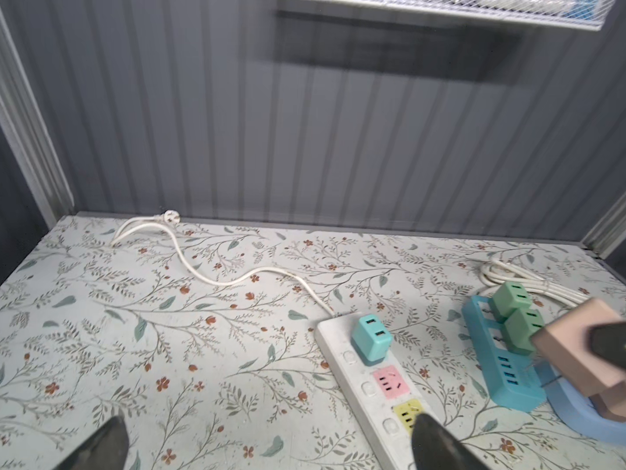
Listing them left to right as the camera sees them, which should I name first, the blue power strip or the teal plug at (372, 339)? the teal plug
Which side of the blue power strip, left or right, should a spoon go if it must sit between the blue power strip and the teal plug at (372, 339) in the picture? left
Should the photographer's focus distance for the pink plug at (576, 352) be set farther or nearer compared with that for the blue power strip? nearer
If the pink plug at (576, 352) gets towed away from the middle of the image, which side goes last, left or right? left
